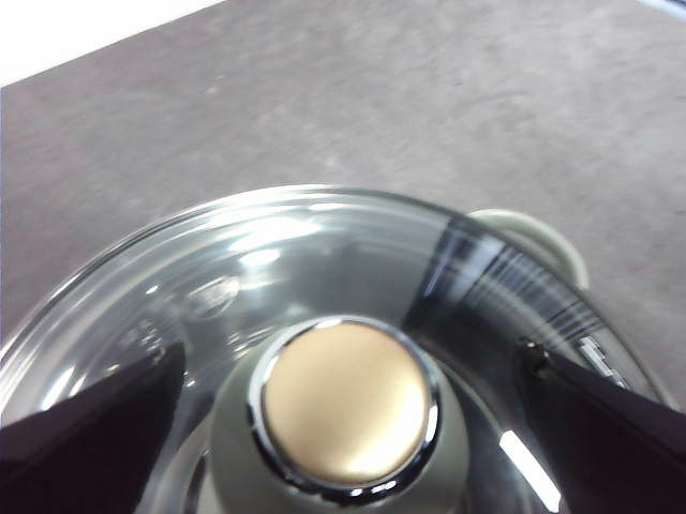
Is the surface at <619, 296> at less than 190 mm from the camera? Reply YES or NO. NO
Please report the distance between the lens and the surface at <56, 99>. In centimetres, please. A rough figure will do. about 47 cm
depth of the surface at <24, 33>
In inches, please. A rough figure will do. about 18 in
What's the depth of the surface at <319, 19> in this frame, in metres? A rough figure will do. about 0.59 m
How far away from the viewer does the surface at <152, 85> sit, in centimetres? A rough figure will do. about 49 cm
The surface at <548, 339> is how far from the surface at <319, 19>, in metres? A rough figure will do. about 0.52 m
